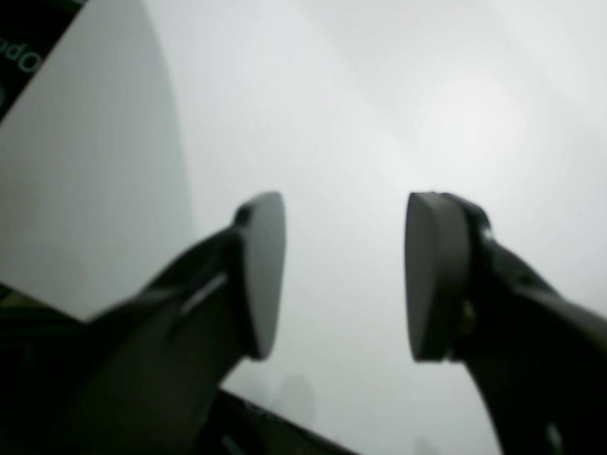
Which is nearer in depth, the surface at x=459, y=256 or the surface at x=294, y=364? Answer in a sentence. That would be the surface at x=459, y=256.
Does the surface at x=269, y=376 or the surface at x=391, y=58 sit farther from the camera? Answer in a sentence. The surface at x=391, y=58 is farther.
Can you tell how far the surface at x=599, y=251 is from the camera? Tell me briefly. Depth: 7.9 inches.
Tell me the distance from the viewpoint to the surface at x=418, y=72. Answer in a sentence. I'd estimate 9.3 inches.
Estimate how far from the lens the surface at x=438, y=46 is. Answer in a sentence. It's 9.5 inches away.
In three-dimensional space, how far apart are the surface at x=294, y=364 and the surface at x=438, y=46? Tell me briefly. Best guess: 8.1 inches.
